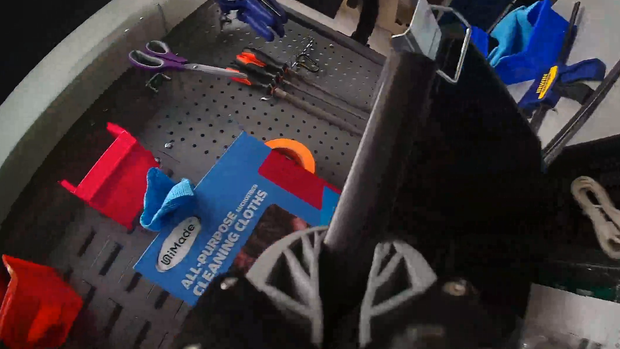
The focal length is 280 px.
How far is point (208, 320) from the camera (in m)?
0.063
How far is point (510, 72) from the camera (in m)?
0.507
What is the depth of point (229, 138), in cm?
52.6
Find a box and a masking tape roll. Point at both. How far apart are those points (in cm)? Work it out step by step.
Box: at (254, 197), depth ≈ 29.6 cm
Masking tape roll: at (288, 147), depth ≈ 49.8 cm
Difference across the image ≈ 5.6 cm
Depth difference = 49.8 − 29.6 = 20.2 cm
Straight-line distance = √(difference across the image² + depth difference²) = √(5.6² + 20.2²) = 21.0 cm
